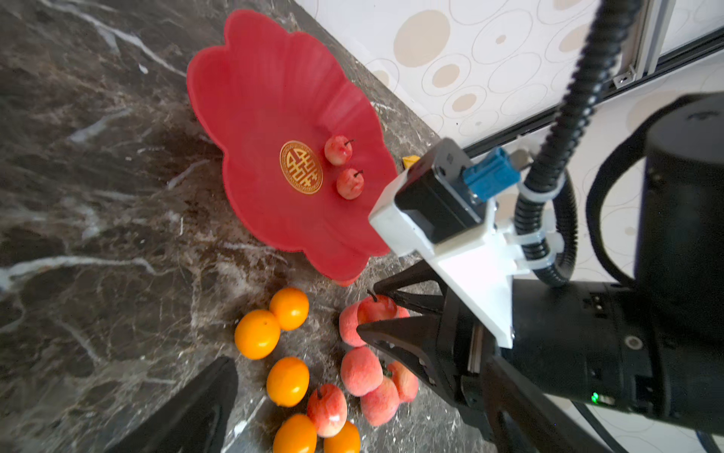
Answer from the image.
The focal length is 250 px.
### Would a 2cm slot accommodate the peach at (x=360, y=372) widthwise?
No

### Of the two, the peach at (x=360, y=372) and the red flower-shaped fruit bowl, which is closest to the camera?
The peach

